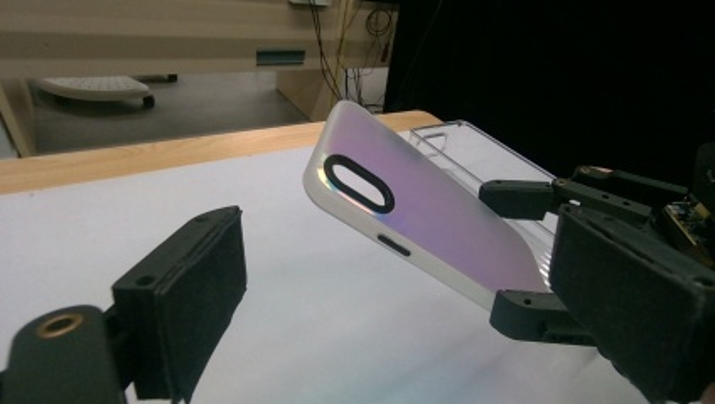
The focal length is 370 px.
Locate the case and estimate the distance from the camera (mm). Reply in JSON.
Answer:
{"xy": [422, 209], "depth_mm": 162}

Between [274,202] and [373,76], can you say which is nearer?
[274,202]

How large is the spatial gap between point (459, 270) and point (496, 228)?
6.9 cm

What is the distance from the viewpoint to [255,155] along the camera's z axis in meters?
0.452

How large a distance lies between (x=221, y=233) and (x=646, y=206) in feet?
0.685

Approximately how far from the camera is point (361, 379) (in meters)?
0.252

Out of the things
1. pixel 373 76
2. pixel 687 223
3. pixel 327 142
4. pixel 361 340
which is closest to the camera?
pixel 327 142

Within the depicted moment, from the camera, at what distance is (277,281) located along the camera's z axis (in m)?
0.306

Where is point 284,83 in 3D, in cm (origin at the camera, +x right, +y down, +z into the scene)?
(-42.4, -68.2, 209.3)

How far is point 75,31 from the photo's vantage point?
1.098 metres

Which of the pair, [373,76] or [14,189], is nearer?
[14,189]

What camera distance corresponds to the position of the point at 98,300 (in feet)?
0.866

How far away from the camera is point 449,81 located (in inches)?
59.90

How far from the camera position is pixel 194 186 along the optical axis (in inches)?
15.19

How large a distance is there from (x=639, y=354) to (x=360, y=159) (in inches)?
4.22

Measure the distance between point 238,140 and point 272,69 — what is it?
111.8 cm

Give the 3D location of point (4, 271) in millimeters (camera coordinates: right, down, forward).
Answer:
(-262, 52, 269)

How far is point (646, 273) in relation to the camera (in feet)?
0.215
